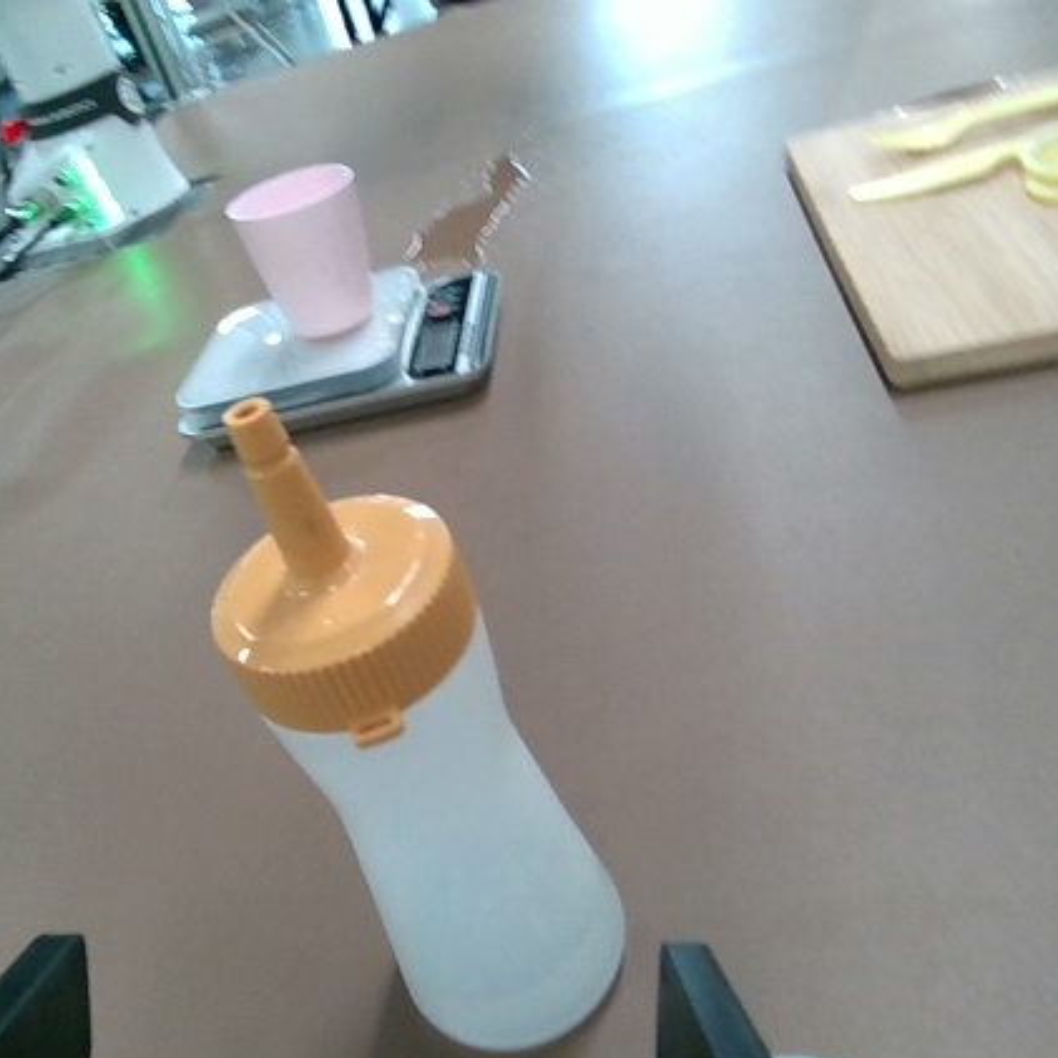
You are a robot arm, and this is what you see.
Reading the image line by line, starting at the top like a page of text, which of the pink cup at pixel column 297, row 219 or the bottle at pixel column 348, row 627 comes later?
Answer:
The bottle
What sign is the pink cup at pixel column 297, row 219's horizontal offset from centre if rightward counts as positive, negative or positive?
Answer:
Negative
